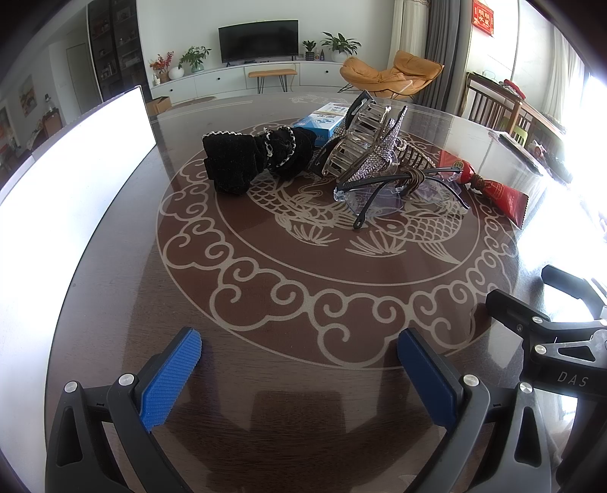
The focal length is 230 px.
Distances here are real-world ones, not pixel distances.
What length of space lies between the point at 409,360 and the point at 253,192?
0.535ft

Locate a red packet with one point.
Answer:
(497, 190)

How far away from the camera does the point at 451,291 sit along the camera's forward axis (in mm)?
128

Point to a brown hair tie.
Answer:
(412, 178)

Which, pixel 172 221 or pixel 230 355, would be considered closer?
pixel 230 355

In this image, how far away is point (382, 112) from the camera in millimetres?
146

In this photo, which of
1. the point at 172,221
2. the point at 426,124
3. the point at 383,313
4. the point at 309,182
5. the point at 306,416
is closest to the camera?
the point at 306,416

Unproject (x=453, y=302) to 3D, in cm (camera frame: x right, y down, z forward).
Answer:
(9.9, 2.5, 12.3)

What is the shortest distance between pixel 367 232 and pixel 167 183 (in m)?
0.195

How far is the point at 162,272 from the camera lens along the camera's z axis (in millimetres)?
137

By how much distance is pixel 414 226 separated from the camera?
16.1 centimetres

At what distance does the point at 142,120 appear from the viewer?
0.720 feet

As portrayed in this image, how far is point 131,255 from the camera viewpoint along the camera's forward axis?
14.6 centimetres

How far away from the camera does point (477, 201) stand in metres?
0.187

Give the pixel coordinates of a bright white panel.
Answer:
(76, 182)

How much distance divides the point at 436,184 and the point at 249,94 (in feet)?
8.877

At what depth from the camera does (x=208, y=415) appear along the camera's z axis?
0.089 metres

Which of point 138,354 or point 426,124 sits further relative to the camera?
point 426,124

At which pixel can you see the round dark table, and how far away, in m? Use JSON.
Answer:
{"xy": [304, 303], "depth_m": 0.126}

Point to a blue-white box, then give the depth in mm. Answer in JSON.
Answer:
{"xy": [323, 121], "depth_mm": 219}

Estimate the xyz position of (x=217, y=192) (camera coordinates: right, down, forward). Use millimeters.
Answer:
(-69, -60, 185)

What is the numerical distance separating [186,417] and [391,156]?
0.706ft

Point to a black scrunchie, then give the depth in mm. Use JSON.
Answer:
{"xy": [258, 159], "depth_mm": 160}
